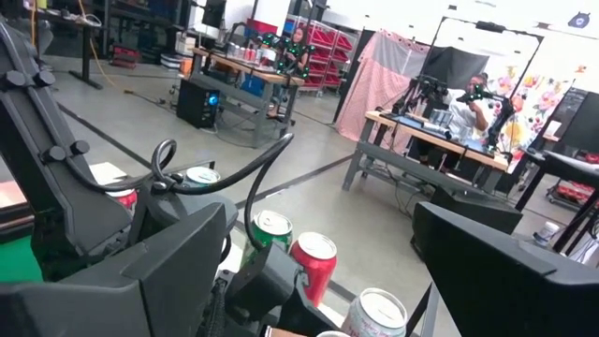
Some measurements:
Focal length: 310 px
**Report fingertip-to-red can at x=313, y=248 range.**
approximately 31.8 centimetres

